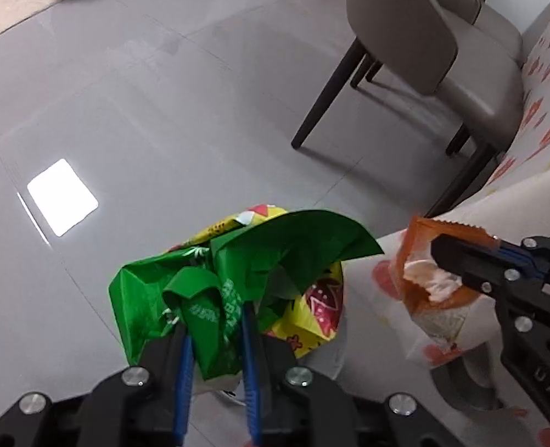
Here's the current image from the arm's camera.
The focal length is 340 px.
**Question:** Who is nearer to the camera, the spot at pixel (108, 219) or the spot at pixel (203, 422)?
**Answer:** The spot at pixel (203, 422)

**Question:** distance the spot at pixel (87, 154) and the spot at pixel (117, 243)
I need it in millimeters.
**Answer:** About 292 mm

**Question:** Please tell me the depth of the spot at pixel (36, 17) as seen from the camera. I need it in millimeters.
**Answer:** About 1069 mm

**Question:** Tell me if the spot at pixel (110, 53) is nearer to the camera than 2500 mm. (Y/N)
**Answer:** Y

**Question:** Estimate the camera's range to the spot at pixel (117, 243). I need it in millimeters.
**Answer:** About 716 mm

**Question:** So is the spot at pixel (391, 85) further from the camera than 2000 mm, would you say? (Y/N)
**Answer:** N

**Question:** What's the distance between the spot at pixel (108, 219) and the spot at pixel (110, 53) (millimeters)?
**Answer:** About 694 mm

